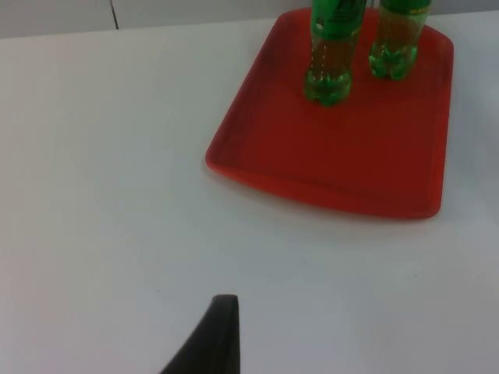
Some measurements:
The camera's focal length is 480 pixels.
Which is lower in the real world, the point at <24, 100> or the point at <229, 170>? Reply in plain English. It's the point at <24, 100>.
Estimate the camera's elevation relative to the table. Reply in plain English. The camera is at 39.7cm.
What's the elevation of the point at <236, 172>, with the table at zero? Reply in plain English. Its height is 2.2cm.
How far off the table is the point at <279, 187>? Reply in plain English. It's 2.3cm up.
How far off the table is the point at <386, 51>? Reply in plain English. Its height is 4.1cm.
